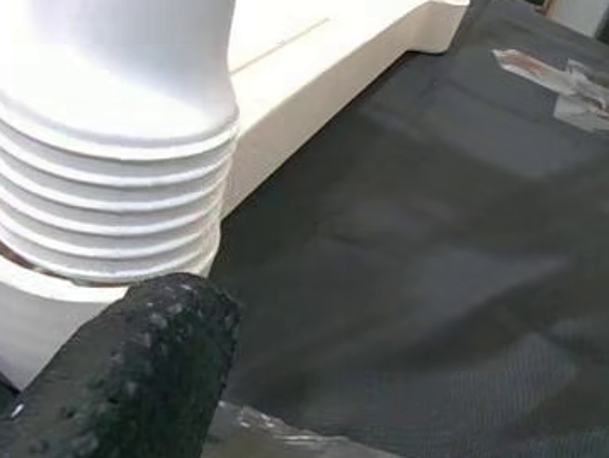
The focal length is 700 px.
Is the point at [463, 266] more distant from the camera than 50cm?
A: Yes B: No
B
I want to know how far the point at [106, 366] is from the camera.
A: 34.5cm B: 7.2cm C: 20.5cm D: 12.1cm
B
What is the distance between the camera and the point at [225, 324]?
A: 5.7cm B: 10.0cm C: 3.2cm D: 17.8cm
B
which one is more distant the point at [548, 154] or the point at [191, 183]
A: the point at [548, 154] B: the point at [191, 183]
A
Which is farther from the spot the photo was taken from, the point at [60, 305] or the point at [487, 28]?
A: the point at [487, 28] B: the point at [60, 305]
A
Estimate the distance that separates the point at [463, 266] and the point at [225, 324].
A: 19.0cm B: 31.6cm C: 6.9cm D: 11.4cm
A
